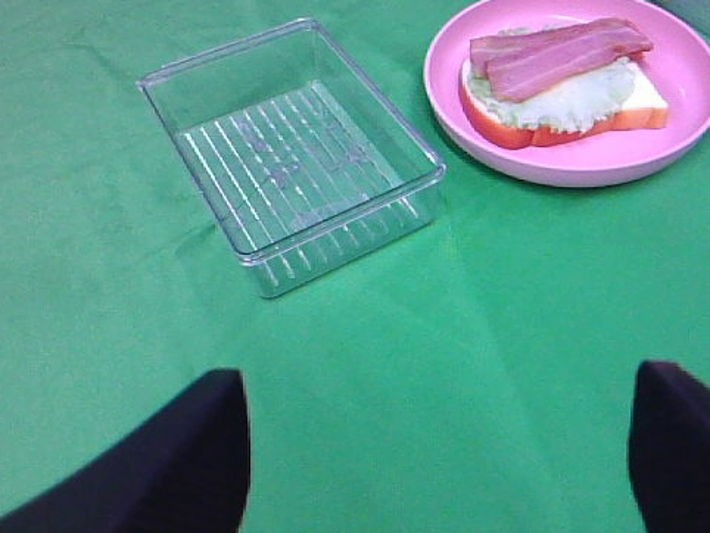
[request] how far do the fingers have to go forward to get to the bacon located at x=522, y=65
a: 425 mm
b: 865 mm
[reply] a
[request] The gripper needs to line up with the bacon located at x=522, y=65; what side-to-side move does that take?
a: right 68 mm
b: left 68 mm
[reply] a
